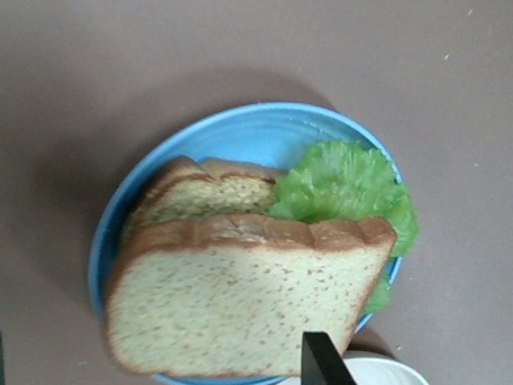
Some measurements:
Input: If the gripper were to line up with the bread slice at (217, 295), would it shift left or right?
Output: right
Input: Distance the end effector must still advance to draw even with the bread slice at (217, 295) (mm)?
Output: 76
